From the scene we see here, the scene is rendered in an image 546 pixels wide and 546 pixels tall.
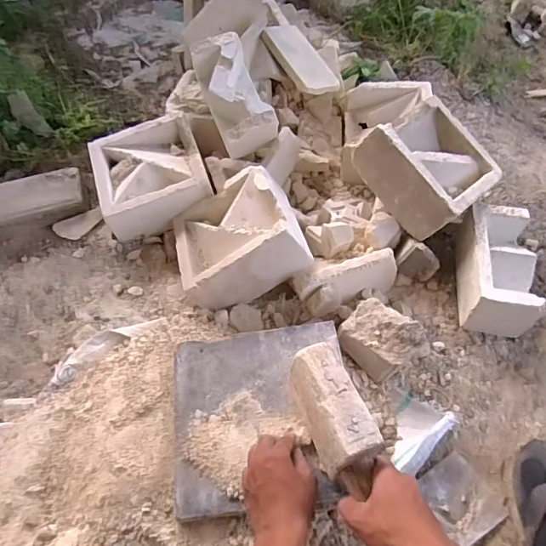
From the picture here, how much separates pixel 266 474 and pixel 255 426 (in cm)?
12.2

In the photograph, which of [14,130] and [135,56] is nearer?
[14,130]

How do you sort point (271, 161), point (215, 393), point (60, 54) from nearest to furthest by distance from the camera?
point (215, 393) → point (271, 161) → point (60, 54)

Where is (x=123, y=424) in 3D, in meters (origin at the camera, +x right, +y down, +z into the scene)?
(-0.204, 0.207, 0.661)

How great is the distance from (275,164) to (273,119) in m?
0.09

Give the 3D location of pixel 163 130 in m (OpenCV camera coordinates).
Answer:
(-0.217, -0.283, 0.960)

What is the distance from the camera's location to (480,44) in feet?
5.47

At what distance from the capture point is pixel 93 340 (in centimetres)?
78.2

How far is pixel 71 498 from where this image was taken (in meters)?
0.62

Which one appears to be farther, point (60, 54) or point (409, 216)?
point (60, 54)

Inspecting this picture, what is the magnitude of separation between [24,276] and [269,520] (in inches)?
26.14

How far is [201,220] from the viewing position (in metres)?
0.90

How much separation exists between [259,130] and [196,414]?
1.678 ft

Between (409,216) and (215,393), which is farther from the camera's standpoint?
(409,216)

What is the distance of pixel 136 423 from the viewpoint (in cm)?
66.0

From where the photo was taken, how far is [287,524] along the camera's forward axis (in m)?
0.48

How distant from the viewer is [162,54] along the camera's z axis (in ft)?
4.49

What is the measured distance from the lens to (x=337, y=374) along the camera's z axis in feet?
1.87

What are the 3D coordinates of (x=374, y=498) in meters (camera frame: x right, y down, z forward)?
(0.108, 0.240, 0.514)

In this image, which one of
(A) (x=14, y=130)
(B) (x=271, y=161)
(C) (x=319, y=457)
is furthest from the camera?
(A) (x=14, y=130)

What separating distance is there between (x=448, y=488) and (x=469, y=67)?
1.03 m

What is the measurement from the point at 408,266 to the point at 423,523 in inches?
18.51

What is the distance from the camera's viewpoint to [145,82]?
4.228 ft
